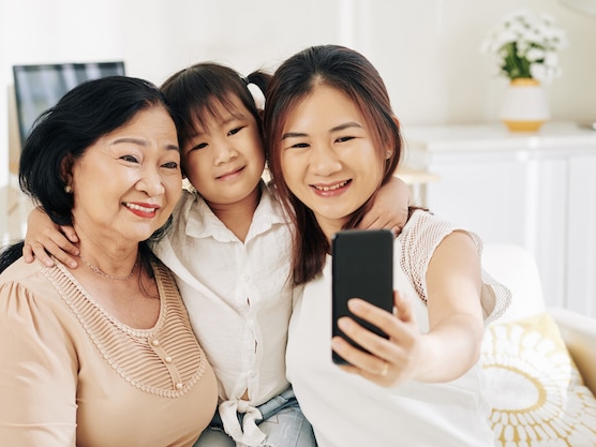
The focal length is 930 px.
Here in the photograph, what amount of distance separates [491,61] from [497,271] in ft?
5.73

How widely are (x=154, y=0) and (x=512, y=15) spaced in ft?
4.14

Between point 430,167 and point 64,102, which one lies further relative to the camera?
point 430,167

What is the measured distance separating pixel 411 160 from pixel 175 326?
1787 millimetres

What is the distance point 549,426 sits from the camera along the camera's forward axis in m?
1.88

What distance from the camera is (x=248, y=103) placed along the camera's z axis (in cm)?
158

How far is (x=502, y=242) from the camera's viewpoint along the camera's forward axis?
3.23 meters

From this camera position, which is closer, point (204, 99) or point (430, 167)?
point (204, 99)

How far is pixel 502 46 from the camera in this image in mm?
3366

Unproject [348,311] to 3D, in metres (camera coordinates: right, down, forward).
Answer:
(0.06, 0.10, 1.05)

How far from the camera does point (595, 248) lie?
11.0 feet

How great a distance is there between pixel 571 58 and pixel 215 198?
261cm

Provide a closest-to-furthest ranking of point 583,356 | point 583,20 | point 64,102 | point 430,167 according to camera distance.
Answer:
1. point 64,102
2. point 583,356
3. point 430,167
4. point 583,20

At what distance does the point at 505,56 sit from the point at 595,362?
5.43 feet

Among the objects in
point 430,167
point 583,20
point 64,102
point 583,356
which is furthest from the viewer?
point 583,20

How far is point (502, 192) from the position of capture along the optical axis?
3202 millimetres

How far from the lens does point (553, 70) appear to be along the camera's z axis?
11.5 ft

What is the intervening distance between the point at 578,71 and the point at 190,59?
1.63m

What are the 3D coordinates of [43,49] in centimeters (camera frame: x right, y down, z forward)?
(-82, -56, 299)

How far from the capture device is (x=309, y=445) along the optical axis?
5.25 ft

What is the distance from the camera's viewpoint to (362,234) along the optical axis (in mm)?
1040

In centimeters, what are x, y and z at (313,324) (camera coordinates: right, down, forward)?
(3, 17, 155)

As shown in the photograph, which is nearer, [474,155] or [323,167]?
[323,167]
